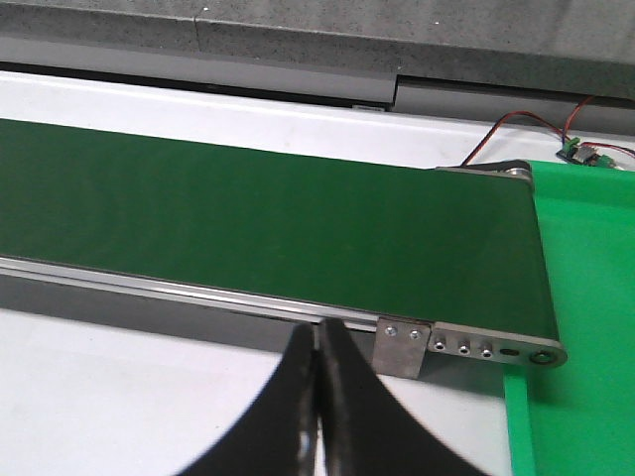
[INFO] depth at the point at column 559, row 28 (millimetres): 525
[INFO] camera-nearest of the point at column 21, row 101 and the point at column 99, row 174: point at column 99, row 174
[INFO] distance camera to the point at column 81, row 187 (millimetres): 386
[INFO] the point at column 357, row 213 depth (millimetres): 370
